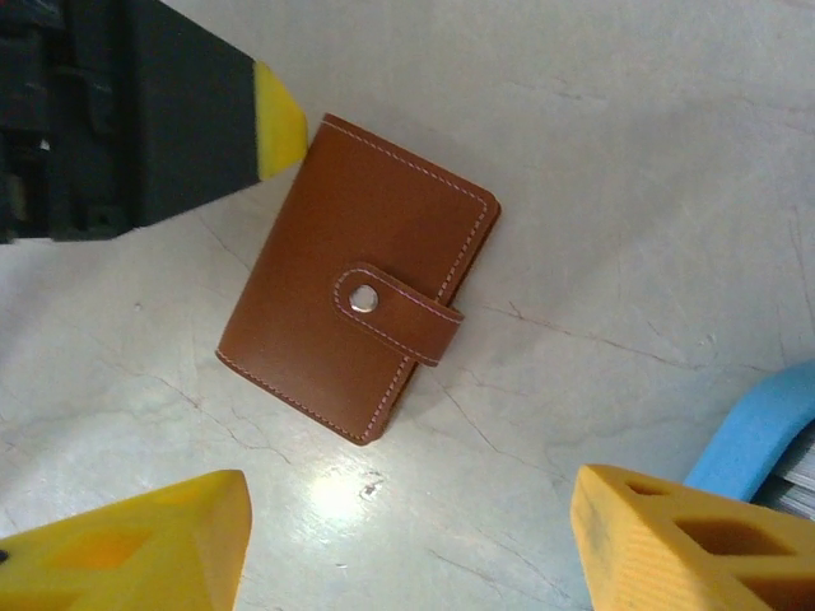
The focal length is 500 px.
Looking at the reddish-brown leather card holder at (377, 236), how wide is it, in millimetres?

roughly 81 millimetres

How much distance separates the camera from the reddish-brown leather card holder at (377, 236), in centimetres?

roughly 18.0 centimetres

